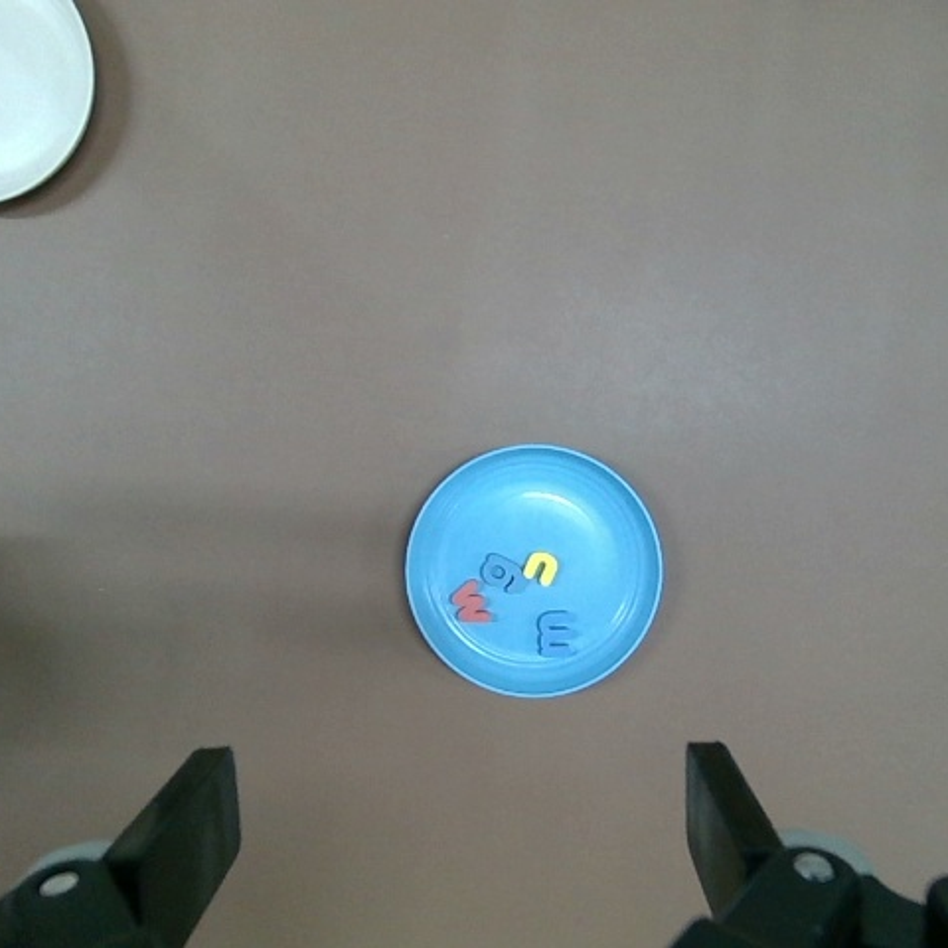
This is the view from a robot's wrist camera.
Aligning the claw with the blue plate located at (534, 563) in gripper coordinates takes 3.1 cm right and 6.0 cm down.
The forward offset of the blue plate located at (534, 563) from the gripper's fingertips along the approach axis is 43.9 cm.
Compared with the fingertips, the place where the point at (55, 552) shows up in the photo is higher.
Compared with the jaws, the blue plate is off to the right.
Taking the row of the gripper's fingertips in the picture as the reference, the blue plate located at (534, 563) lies above it.
